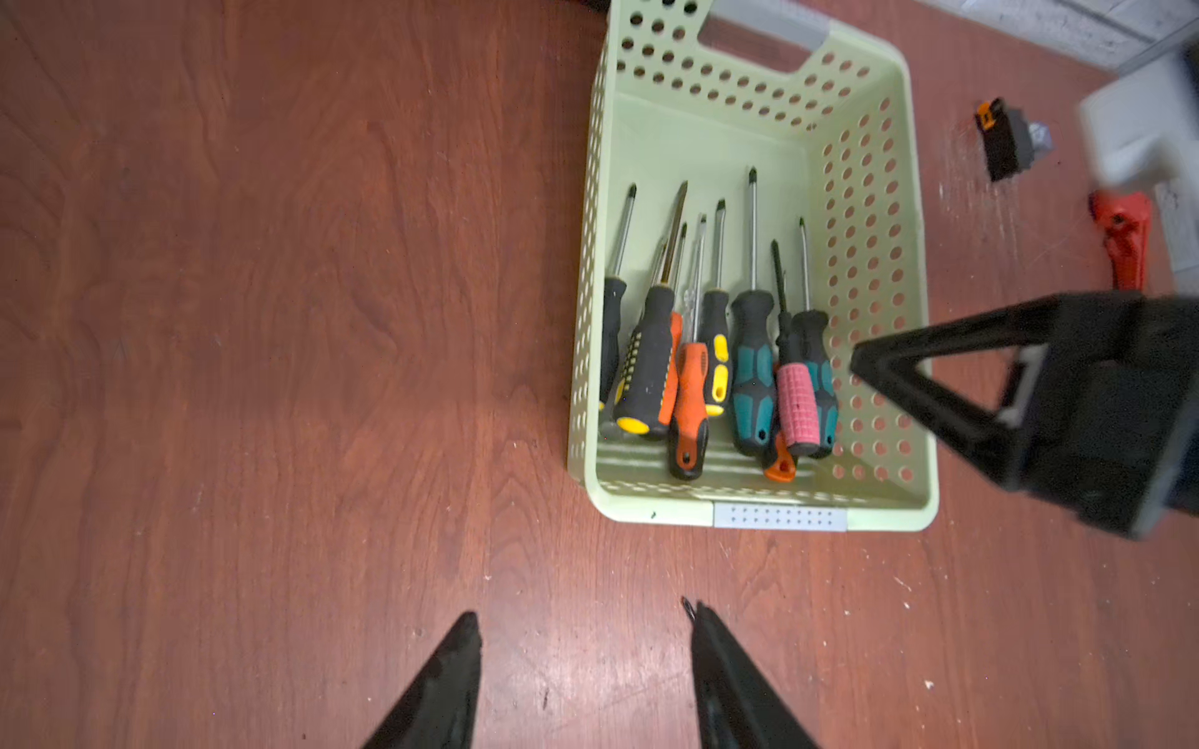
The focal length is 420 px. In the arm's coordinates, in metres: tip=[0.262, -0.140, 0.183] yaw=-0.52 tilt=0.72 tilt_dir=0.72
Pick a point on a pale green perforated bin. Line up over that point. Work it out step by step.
Pale green perforated bin: pixel (693, 113)
Spot straight below the gripper: (517, 526)
Gap right in the image: about 0.131 m
Gap up in the image: about 0.295 m
Image right, in the arm's axes = (cos(yaw), sin(yaw)) = (cos(-0.52), sin(-0.52)) = (0.868, -0.497)
Image up, in the arm's axes = (-sin(yaw), cos(yaw)) = (0.497, 0.868)
Move = gap right * image right + gap up * image up = 0.131 * (0.868, -0.497) + 0.295 * (0.497, 0.868) = (0.260, 0.191) m
New position = tip + move = (0.262, -0.140) + (0.260, 0.191) = (0.522, 0.051) m
Length of the move = sqrt(0.260^2 + 0.191^2) = 0.323 m
Lined up before moving (within 0.02 m)? 0.323 >= 0.02, so no
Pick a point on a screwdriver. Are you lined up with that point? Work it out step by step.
Screwdriver: pixel (755, 303)
Spot straight below the gripper: (517, 526)
Gap right in the image: about 0.166 m
Gap up in the image: about 0.142 m
Image right, in the arm's axes = (cos(yaw), sin(yaw)) = (cos(-0.52), sin(-0.52)) = (0.868, -0.497)
Image up, in the arm's axes = (-sin(yaw), cos(yaw)) = (0.497, 0.868)
Move = gap right * image right + gap up * image up = 0.166 * (0.868, -0.497) + 0.142 * (0.497, 0.868) = (0.215, 0.041) m
New position = tip + move = (0.262, -0.140) + (0.215, 0.041) = (0.477, -0.099) m
Length of the move = sqrt(0.215^2 + 0.041^2) = 0.219 m
Lined up (within 0.02 m)? 0.219 >= 0.02, so no
